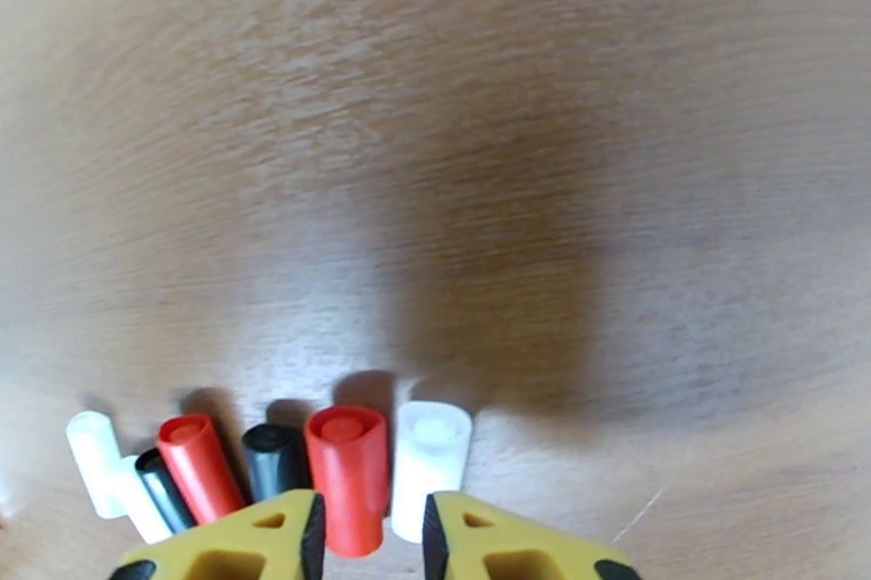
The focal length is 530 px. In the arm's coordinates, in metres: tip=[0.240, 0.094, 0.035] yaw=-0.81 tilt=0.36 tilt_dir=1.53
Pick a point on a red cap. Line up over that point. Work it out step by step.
Red cap: pixel (346, 476)
Going straight down, the gripper lands at: (418, 451)
Error right in the picture ≈ -0.015 m
Error up in the picture ≈ -0.007 m
Picture right, in the arm's axes = (cos(yaw), sin(yaw)) = (cos(-0.81), sin(-0.81)) = (0.689, -0.724)
Picture up, in the arm's axes = (-sin(yaw), cos(yaw)) = (0.724, 0.689)
Move = error right · picture right + error up · picture up = -0.015 · (0.689, -0.724) + (-0.007) · (0.724, 0.689) = (-0.015, 0.006) m
Goal = tip + move = (0.240, 0.094) + (-0.015, 0.006) = (0.225, 0.100) m
Distance to move = √((-0.015)² + 0.006²) = 0.016 m
Lined up before the move (within 0.02 m)? 0.016 < 0.02, so yes
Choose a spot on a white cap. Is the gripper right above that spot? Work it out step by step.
White cap: pixel (431, 467)
Going straight down, the gripper lands at: (418, 451)
Error right in the picture ≈ 0.003 m
Error up in the picture ≈ -0.004 m
Picture right, in the arm's axes = (cos(yaw), sin(yaw)) = (cos(-0.81), sin(-0.81)) = (0.689, -0.724)
Picture up, in the arm's axes = (-sin(yaw), cos(yaw)) = (0.724, 0.689)
Move = error right · picture right + error up · picture up = 0.003 · (0.689, -0.724) + (-0.004) · (0.724, 0.689) = (-0.001, -0.005) m
Goal = tip + move = (0.240, 0.094) + (-0.001, -0.005) = (0.239, 0.089) m
Distance to move = √((-0.001)² + (-0.005)²) = 0.005 m
Lined up (within 0.02 m)? 0.005 < 0.02, so yes
